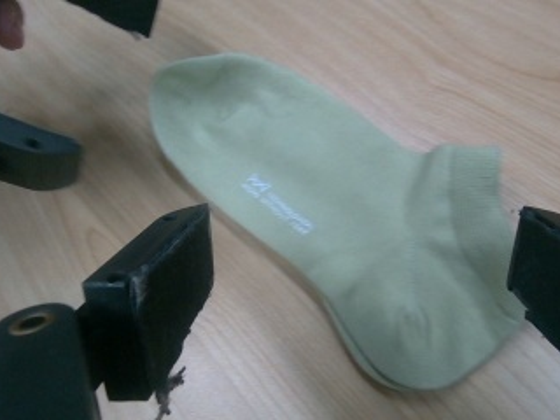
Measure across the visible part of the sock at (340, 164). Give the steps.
Physical size ≈ 17.1 cm
Edges: (238, 54), (503, 339)
Size in the image = √((503 − 238)² + (339 − 54)²) = 389 px
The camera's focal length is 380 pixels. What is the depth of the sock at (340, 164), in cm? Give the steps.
Depth = focal length × physical size / size in the image = 380 × 17.1 / 389 = 16.7 cm
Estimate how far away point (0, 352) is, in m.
0.054
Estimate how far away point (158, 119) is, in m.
0.191
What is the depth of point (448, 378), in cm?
13.3
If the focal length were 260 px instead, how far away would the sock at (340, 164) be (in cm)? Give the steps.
Depth = focal length × physical size / size in the image = 260 × 17.1 / 389 = 11.4 cm
